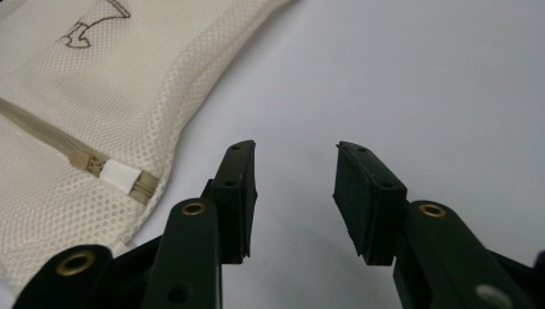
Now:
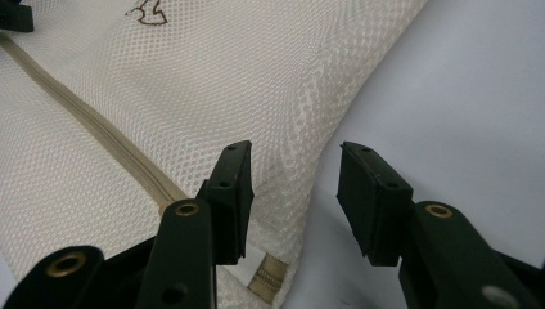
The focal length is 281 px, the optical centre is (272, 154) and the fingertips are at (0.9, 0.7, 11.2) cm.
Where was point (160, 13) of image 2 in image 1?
[84, 39]
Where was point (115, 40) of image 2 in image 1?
[44, 58]
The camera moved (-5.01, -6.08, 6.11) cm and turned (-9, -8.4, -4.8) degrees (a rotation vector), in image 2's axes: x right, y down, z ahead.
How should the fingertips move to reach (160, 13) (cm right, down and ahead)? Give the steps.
Match in image 1: (84, 39)
Lens distortion: small
With the camera's turn undone = (84, 39) rotated by (9, 8.4, 4.8) degrees = (138, -18)
Disparity in y = -18 - 13 = -31 px
Pixels from centre = -18 - 154 = -172 px
Depth = (focal length * move down - pixels from centre * move ahead) / disparity = (281 * (-6.08) - (-172) * 6.11) / (-31) = (-1708.48 - (-1050.92)) / (-31) = -657.56 / (-31) = 21.2 cm
Right of the camera ~ -8.6 cm
Down from the camera ~ -10.7 cm
Offset = (right, down, depth) - fingertips = (-8.6, -10.7, 21.2) - (0.9, 0.7, 11.2) = (-9.5, -11.4, 10.0) cm
If I closed now, would that point be between the fingertips? no
